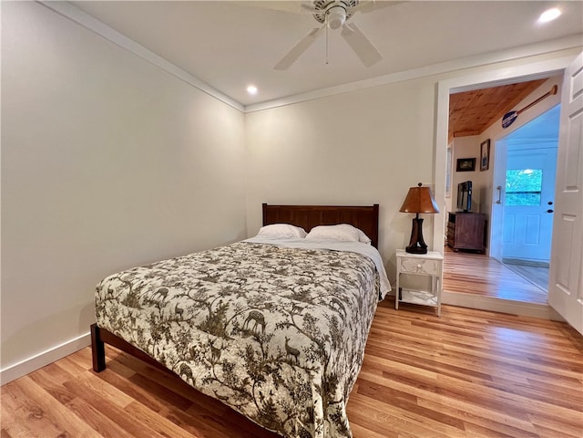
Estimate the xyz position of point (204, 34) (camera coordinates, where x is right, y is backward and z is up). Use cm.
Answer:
(-78, -216, 164)

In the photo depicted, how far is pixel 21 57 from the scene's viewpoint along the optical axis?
164cm

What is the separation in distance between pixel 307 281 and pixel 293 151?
2.41 m

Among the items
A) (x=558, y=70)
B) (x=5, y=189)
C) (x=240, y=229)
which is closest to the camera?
(x=5, y=189)

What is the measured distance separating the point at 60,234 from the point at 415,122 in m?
3.54

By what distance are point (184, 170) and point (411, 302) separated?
294 cm

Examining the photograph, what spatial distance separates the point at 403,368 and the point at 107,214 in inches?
105

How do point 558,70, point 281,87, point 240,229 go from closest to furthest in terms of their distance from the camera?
1. point 558,70
2. point 281,87
3. point 240,229

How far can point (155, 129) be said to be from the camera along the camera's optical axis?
2492 millimetres

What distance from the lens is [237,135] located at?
366 centimetres

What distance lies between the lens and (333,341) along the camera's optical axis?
3.41 ft

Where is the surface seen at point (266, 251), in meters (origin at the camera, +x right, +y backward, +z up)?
(-0.25, -2.42, -0.32)

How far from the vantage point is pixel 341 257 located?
209 centimetres

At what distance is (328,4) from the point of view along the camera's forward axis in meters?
1.56

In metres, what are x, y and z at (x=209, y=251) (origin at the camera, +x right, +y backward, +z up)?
(-0.82, -2.42, -0.32)

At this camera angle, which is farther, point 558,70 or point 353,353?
point 558,70

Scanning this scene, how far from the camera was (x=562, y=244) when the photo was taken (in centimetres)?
220

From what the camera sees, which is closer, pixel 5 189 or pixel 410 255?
pixel 5 189

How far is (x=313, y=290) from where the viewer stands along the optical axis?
1355 mm

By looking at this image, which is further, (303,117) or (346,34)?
(303,117)

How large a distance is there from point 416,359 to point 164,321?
177cm

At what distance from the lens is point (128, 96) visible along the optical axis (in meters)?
2.26

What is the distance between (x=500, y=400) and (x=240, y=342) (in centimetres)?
158
